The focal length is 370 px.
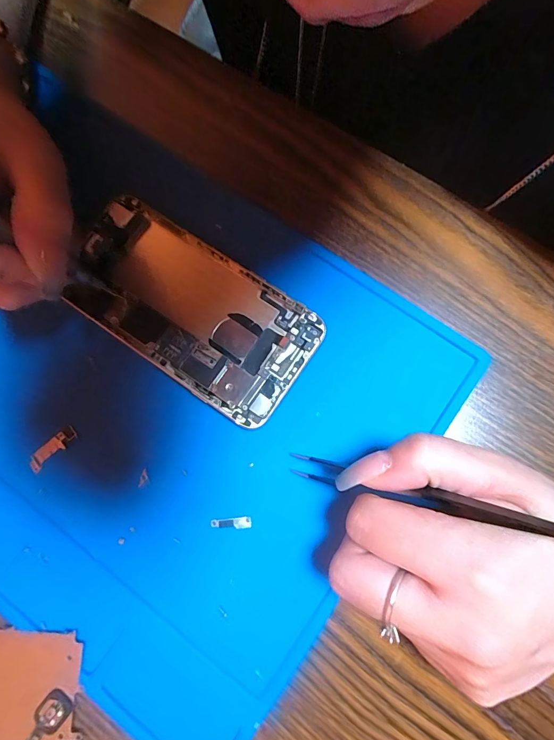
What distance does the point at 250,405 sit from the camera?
0.587ft

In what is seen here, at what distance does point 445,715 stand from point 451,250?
0.705 feet

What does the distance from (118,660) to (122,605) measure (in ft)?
0.072

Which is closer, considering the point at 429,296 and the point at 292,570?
the point at 292,570

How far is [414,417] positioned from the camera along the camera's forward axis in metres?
0.182

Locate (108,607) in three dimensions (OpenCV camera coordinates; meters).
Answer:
(-0.075, 0.106, 0.169)

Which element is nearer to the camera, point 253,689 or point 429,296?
point 253,689

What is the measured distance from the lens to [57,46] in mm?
235

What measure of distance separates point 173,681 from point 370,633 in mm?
88

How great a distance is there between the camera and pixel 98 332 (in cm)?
19.4

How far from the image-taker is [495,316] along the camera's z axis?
191 millimetres

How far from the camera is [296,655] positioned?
0.162 meters

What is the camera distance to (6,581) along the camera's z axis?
6.84 inches

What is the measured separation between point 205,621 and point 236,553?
31 mm

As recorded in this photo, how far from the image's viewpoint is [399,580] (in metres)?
0.128

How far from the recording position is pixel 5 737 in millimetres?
161

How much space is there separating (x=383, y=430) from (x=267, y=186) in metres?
0.146

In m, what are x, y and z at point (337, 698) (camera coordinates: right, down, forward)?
(0.026, 0.141, 0.162)

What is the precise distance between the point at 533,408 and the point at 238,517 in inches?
5.96

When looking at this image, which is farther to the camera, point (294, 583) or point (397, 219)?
point (397, 219)

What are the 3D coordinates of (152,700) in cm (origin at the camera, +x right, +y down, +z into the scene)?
(-5.3, 14.2, 16.3)
